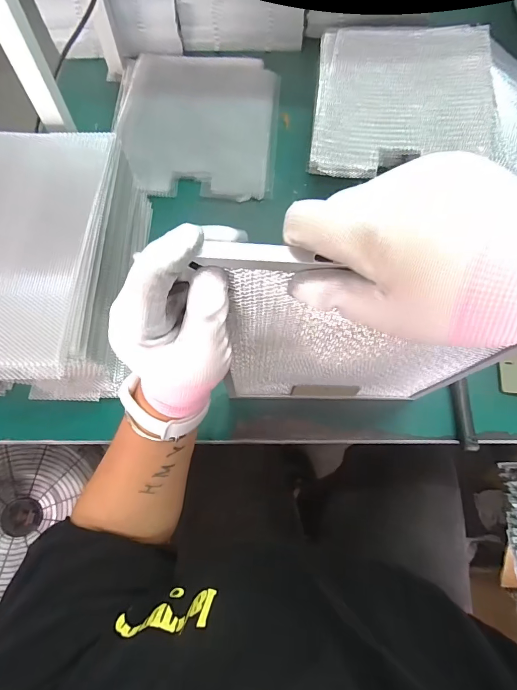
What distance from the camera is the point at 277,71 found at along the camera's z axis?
0.767 metres

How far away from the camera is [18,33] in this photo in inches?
17.42

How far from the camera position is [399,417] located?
0.529 metres

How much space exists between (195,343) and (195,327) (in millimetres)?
10

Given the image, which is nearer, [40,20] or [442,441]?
[442,441]

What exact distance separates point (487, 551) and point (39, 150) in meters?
1.314

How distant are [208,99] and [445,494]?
84.1 cm

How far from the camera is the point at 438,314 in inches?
6.53

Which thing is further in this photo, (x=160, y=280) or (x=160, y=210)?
(x=160, y=210)

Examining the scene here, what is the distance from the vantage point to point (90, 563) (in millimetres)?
290

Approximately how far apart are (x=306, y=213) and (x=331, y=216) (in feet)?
0.041

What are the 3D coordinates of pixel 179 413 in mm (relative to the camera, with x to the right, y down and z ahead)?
(-58, 51, 276)

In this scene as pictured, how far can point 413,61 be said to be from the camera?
60.8 centimetres

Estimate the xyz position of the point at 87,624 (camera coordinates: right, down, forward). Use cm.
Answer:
(-11.3, 18.5, 24.7)

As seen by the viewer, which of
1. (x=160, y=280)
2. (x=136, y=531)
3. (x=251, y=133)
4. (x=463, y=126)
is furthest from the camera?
(x=251, y=133)

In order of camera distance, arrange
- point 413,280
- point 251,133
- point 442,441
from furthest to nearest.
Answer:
1. point 251,133
2. point 442,441
3. point 413,280

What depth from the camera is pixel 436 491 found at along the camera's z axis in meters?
0.626

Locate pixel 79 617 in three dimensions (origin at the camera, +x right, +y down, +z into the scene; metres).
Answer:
(-0.120, 0.183, 0.251)

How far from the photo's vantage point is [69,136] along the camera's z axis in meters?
0.502

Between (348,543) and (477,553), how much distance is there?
68.0 centimetres

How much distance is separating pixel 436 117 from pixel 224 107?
38.2 cm

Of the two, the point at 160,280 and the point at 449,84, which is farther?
the point at 449,84

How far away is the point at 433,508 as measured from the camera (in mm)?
610
